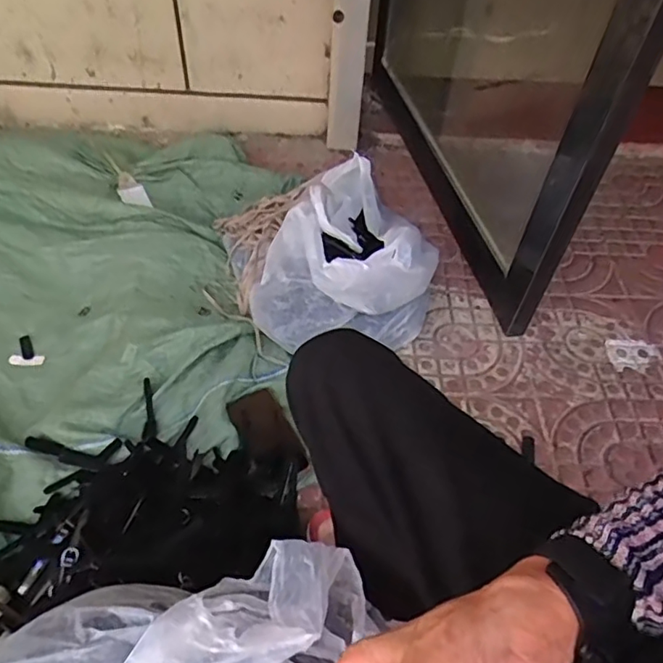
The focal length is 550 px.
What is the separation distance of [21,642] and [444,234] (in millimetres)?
1097

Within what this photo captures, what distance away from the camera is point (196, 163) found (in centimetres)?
124.3

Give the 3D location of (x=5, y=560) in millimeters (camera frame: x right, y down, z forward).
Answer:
(-442, 310, 751)

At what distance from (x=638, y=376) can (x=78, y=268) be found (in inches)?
43.33

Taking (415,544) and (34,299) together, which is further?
(34,299)

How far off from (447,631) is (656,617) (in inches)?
4.63

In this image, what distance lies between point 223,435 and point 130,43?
95.9 cm

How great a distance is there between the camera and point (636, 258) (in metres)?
1.324

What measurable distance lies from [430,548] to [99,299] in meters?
0.830

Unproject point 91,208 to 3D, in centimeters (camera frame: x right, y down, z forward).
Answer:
(-48.1, -24.6, 110.9)

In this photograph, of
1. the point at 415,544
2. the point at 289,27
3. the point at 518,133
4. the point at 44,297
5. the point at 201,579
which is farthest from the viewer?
the point at 518,133

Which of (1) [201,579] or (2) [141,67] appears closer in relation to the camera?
(1) [201,579]

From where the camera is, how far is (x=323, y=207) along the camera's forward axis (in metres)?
1.003

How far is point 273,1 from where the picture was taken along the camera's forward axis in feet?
3.898

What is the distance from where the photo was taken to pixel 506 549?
1.372 ft

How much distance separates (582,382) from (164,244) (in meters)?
0.848

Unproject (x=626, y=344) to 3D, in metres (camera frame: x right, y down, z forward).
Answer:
(0.599, 0.026, 1.125)

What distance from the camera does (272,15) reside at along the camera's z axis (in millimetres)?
1210

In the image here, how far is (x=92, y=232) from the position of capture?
3.711 feet

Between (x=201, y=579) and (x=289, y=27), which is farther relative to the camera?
(x=289, y=27)

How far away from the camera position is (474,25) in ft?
6.215

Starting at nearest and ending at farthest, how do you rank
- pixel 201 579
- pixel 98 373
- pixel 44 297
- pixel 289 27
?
pixel 201 579 < pixel 98 373 < pixel 44 297 < pixel 289 27

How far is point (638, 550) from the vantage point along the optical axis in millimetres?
296
